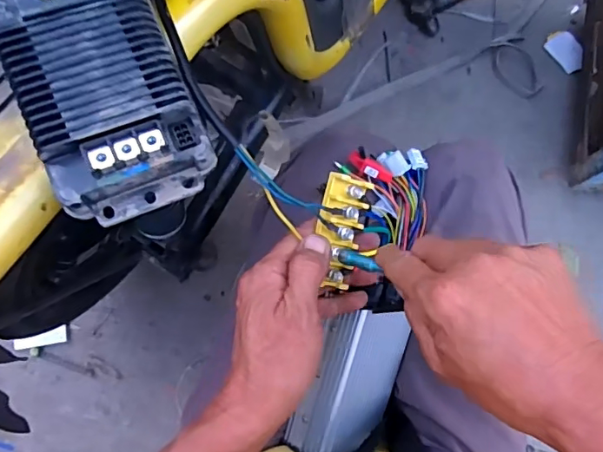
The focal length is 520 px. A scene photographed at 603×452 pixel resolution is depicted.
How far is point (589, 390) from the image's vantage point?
0.790 feet

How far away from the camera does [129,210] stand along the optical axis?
12.60 inches

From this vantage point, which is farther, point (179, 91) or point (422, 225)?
point (422, 225)

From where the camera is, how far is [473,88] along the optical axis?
0.943m

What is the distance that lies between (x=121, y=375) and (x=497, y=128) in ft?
2.564

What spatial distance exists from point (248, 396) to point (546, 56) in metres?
0.903

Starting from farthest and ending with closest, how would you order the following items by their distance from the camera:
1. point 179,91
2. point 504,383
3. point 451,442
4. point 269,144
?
point 451,442
point 269,144
point 179,91
point 504,383

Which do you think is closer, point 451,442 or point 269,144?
point 269,144

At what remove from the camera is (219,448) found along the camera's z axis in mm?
322

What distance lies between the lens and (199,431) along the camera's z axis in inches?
12.98

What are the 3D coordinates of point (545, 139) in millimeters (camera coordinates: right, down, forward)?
(447, -159, 916)

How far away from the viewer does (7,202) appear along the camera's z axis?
0.323 meters

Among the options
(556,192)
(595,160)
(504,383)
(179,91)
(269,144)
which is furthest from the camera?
(556,192)

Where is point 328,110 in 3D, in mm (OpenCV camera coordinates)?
(52, -211, 945)

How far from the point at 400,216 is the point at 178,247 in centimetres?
29.0

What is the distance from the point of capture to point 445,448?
0.458 metres

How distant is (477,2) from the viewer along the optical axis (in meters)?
0.968

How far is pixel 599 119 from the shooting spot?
85.0 cm

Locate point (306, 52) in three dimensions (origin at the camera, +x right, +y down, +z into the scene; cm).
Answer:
(0.7, -19.1, 57.0)

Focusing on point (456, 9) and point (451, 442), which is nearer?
point (451, 442)

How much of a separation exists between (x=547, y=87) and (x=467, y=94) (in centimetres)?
14.6

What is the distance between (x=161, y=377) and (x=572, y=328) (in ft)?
2.434

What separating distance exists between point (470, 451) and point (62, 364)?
66.6 centimetres
